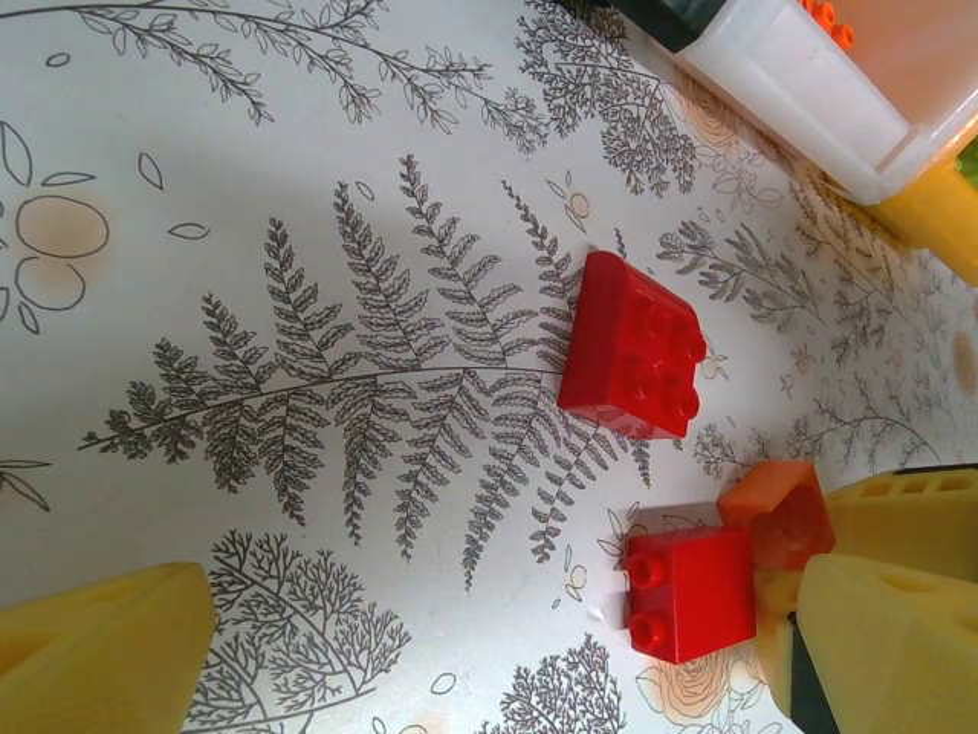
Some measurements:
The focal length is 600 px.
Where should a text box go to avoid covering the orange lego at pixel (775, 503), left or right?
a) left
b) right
a) left
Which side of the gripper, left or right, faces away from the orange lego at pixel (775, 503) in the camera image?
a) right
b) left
b) left
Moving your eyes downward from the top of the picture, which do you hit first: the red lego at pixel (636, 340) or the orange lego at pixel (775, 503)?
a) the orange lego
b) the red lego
b) the red lego
